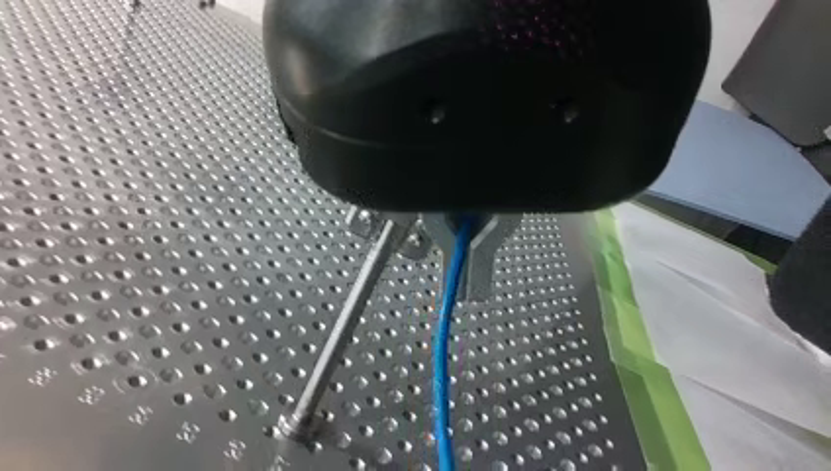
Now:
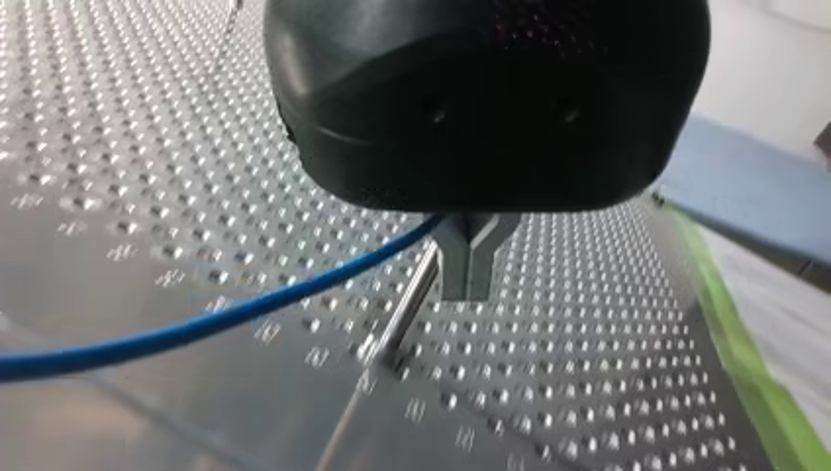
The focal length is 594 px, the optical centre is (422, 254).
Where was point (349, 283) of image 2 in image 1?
[264, 357]
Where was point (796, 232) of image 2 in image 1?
[697, 189]
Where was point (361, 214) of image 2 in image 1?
[274, 268]
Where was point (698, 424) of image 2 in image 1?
[582, 431]
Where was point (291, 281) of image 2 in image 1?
[207, 369]
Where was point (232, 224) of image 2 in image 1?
[147, 314]
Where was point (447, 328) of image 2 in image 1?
[357, 383]
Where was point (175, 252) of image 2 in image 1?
[95, 362]
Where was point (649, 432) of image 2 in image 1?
[536, 450]
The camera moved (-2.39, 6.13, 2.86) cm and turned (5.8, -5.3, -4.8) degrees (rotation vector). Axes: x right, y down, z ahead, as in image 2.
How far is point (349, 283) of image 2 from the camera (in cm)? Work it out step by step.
Match in image 1: (264, 357)
Lens distortion: small
Without the rotation = (264, 357) rotated by (-5.8, 5.3, 4.8) degrees = (308, 406)
Disparity in y = 406 - 283 = 123 px
Pixels from centre = 406 - 254 = 152 px
Depth = (focal length · move down - pixels from centre · move ahead) / disparity = (594 · 6.13 - 152 · 2.86) / 123 = (3641.22 - 434.72) / 123 = 3206.5 / 123 = 26.1 cm
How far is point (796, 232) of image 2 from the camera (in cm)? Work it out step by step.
Match in image 1: (697, 189)
Lens distortion: small
Without the rotation = (697, 189) rotated by (-5.8, 5.3, 4.8) degrees = (768, 274)
Disparity in y = 274 - 232 = 42 px
Pixels from centre = 274 - 254 = 20 px
Depth = (focal length · move down - pixels from centre · move ahead) / disparity = (594 · 6.13 - 20 · 2.86) / 42 = (3641.22 - 57.2) / 42 = 3584.02 / 42 = 85.3 cm
